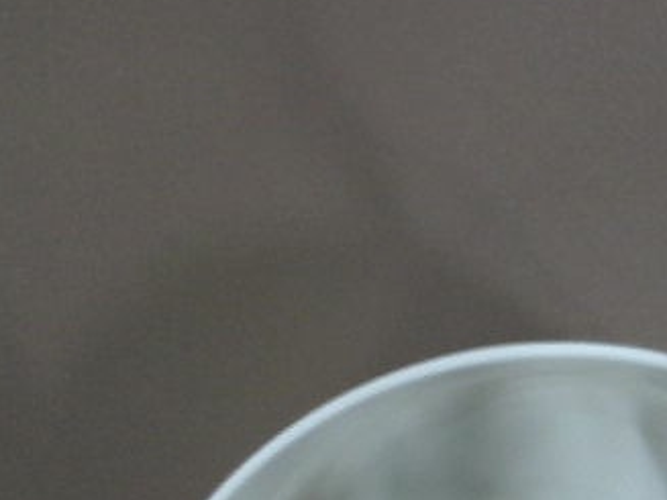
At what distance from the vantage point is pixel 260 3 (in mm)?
170

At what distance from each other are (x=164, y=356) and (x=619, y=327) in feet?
0.267

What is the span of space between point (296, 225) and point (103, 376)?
0.043m

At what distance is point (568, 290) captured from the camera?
16.7 cm

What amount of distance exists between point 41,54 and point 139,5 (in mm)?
19

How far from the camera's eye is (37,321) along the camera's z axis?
0.565 ft

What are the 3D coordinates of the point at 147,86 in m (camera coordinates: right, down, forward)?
(-0.032, -0.028, 0.171)

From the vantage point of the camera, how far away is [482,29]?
0.551ft

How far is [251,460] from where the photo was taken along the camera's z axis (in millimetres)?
160

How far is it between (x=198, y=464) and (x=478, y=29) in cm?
9.1

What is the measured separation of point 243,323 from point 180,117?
37 mm

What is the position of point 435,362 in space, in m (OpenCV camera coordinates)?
(0.018, 0.020, 0.164)

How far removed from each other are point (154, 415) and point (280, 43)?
0.069 metres

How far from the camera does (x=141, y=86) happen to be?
17.1 centimetres

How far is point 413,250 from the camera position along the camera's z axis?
0.168 m

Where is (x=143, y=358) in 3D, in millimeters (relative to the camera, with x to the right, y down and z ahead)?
(-33, 19, 171)

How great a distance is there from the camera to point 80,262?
0.172 meters

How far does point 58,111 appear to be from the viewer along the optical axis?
17.2cm
